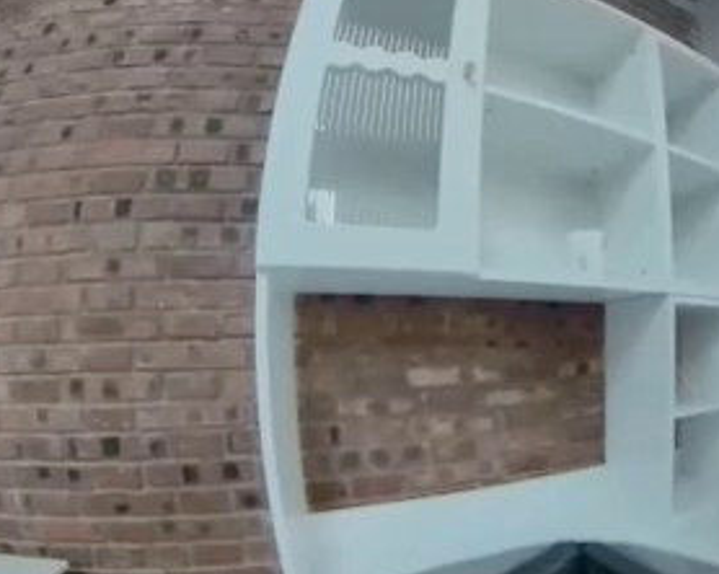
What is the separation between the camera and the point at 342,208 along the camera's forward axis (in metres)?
0.580

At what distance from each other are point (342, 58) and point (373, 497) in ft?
2.694

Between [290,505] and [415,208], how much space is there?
0.478 m

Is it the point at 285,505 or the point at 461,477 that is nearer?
the point at 285,505

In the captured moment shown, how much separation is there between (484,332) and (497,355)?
64 mm

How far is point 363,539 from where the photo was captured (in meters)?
0.709

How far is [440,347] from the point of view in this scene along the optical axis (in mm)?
869

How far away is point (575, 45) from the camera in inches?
31.43

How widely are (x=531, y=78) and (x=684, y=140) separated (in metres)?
0.474

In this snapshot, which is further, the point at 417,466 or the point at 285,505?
the point at 417,466

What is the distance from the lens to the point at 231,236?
0.880 meters

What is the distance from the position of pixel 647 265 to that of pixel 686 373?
415 millimetres

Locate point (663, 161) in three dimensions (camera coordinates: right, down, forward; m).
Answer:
(0.578, -0.291, 0.628)

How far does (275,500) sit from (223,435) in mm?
337

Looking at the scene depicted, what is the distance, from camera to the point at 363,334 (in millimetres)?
866

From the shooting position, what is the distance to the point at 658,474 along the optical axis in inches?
22.22

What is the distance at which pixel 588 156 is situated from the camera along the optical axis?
74.7cm

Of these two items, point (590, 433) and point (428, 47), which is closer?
point (428, 47)

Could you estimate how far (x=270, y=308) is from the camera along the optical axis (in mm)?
583

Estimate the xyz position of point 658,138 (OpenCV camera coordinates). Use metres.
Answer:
(0.567, -0.342, 0.634)

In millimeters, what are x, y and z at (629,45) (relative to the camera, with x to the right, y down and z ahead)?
(561, -621, 731)
